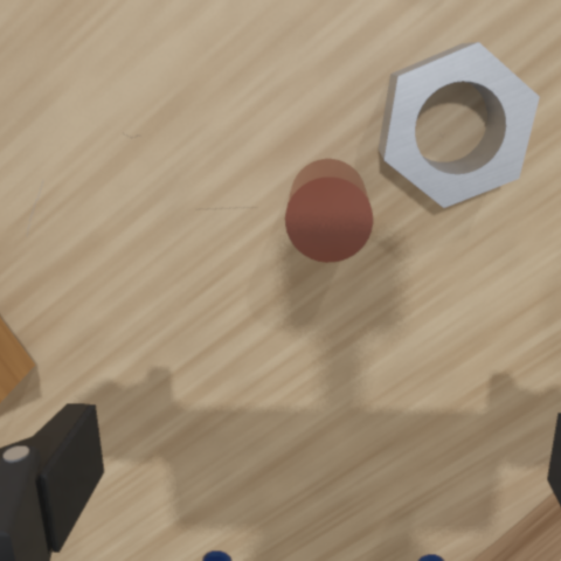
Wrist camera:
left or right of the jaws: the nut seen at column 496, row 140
Right, that's it.
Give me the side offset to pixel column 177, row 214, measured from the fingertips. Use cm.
Approximately 4.8 cm to the left.
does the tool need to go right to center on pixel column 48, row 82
no
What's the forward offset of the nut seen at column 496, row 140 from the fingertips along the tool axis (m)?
That'd be 0.050 m.
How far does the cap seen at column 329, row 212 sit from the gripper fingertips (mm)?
Distance is 60 mm.
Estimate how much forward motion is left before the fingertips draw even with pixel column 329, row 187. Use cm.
3.4 cm more.
